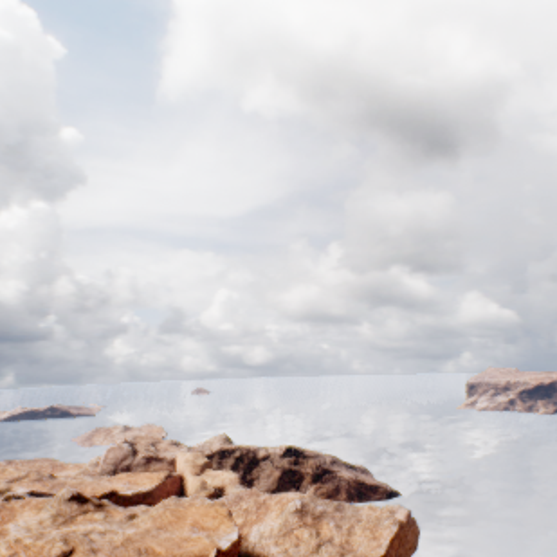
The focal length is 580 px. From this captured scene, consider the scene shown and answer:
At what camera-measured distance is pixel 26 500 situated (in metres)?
64.8

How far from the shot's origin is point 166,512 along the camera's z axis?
182 feet

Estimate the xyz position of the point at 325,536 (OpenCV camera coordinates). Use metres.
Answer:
(5.56, 31.11, 64.79)

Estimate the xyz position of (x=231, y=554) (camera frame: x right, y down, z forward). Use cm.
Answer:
(-412, 2514, 4902)

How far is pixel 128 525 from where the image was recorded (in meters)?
54.8

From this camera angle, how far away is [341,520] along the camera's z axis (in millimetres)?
67890

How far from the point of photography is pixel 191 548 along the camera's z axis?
155 ft

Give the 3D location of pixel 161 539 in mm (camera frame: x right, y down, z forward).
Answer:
(-10610, 24458, 50468)

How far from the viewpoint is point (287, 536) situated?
66554 millimetres

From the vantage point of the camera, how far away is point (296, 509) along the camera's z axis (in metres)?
68.7

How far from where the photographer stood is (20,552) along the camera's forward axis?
44110mm

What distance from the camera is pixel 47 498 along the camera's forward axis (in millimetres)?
66084
